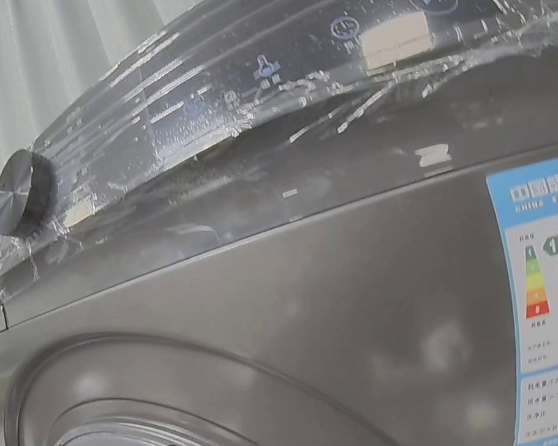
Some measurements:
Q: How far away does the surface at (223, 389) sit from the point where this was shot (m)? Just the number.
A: 0.143
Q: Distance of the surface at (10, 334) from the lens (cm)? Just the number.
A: 17.8
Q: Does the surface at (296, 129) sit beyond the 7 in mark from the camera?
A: No
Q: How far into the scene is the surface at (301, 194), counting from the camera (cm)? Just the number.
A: 12.9
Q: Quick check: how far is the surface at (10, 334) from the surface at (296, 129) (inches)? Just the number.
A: 9.8
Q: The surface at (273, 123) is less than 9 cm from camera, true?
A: No
